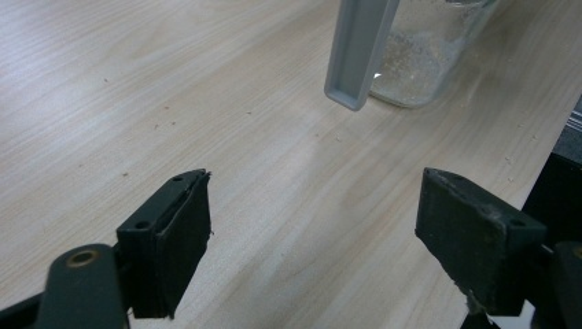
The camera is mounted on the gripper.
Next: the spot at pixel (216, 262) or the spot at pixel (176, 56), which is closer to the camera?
the spot at pixel (216, 262)

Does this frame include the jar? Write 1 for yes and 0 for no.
1

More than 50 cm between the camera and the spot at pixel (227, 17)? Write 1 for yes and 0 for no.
0

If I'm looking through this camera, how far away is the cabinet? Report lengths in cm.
I can't see the cabinet here.

